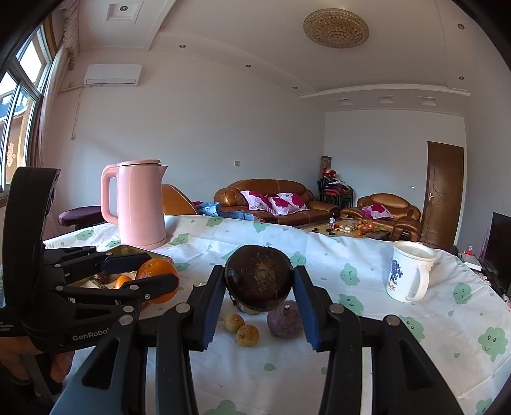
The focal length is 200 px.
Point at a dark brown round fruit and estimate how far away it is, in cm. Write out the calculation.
Location: (258, 273)
Endpoints: (224, 273), (292, 283)
Apparent size = √((292 - 224)² + (283 - 273)²) = 69 px
Actual size ≈ 4.0 cm
Depth = focal length · actual size / apparent size = 200 · 4.0 / 69 = 11.6 cm
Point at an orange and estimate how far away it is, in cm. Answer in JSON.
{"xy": [155, 267], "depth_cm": 16.2}
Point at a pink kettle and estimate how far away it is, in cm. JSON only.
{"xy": [139, 219], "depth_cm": 42.8}
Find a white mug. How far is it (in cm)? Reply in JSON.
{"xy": [412, 260], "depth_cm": 24.9}
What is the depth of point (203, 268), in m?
0.387
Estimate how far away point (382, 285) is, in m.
0.333
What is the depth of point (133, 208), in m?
0.420
